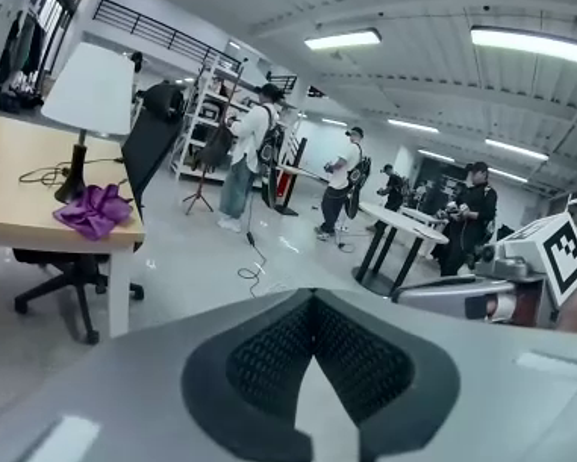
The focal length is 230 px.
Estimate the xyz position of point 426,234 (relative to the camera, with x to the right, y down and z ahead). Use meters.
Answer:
(1.274, 0.073, 1.940)

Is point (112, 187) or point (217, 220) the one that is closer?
point (112, 187)

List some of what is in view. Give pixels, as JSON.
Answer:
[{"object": "lamp", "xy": [93, 93]}]

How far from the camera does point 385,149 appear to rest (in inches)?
176.82

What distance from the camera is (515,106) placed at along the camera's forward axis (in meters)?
1.970

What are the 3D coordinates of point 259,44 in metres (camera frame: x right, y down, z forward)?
(-0.587, -3.274, 3.209)

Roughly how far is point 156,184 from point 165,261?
1.751 metres

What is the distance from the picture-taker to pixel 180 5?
2.249m

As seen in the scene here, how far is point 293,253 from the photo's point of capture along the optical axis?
2478mm

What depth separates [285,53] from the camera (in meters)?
3.491

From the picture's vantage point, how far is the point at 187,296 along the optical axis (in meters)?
1.386

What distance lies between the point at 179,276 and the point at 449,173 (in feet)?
16.938

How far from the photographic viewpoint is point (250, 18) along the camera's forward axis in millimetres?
2712

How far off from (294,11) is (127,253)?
11.371 ft

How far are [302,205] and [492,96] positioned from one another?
150.10 inches

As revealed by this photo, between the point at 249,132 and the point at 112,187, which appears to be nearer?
the point at 112,187

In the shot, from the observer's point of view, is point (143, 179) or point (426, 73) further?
point (426, 73)

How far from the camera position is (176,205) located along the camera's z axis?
251.0 centimetres
